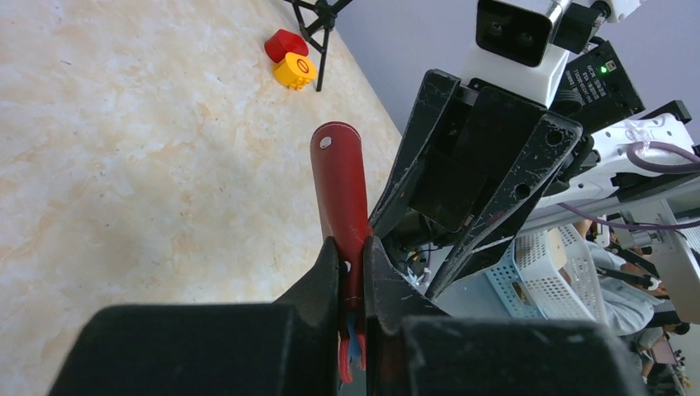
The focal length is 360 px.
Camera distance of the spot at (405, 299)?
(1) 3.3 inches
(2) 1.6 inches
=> (1) 3.3 inches
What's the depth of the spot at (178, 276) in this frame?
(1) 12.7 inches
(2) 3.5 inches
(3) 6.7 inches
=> (1) 12.7 inches
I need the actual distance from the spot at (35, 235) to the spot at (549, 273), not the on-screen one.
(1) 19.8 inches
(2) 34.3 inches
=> (2) 34.3 inches
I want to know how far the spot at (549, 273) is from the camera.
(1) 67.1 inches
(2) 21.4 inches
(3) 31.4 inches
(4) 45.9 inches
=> (3) 31.4 inches
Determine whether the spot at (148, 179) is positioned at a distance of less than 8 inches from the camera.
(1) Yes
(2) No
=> (2) No
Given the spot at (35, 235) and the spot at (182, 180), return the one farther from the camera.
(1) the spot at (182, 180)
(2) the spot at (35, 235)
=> (1) the spot at (182, 180)
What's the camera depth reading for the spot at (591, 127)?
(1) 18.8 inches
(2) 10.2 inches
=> (2) 10.2 inches
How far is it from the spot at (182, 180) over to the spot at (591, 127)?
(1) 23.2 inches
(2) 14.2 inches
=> (2) 14.2 inches
